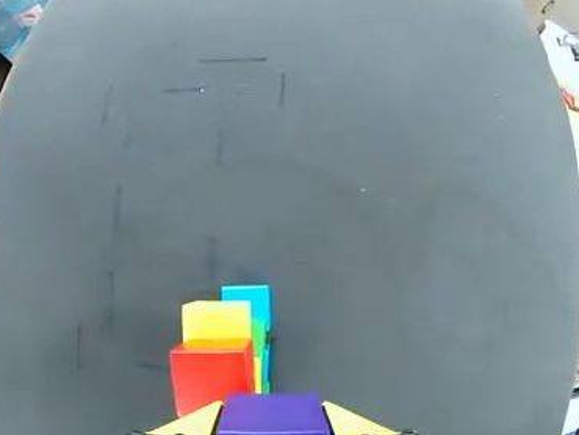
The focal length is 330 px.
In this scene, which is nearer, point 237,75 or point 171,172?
point 171,172

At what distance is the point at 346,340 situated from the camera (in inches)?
9.02

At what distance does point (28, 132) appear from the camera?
0.26m

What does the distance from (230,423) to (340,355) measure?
0.529ft

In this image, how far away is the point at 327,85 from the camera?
274mm

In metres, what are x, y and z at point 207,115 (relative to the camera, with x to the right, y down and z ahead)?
(-0.067, -0.089, 0.264)

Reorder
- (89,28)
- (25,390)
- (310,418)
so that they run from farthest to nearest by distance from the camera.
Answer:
1. (89,28)
2. (25,390)
3. (310,418)

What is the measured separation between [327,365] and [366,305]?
0.05 metres

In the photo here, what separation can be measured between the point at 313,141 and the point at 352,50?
0.11 m

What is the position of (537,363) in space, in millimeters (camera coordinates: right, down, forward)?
(243, 124, 227)

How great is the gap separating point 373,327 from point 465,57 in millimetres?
299

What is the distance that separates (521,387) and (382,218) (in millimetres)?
212

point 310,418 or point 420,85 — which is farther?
point 420,85

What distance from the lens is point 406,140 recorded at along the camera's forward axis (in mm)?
265

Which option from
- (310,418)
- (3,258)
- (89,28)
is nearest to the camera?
(310,418)

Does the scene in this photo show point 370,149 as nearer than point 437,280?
No

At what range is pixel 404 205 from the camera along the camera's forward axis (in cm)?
25.3

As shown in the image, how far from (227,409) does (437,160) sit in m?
0.25

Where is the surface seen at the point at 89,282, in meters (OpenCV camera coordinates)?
(-0.164, 0.047, 0.231)

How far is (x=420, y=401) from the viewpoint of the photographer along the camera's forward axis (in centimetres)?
21.9

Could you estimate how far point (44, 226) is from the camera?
0.787ft

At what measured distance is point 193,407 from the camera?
0.363 feet

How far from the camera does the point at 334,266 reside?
0.24 m
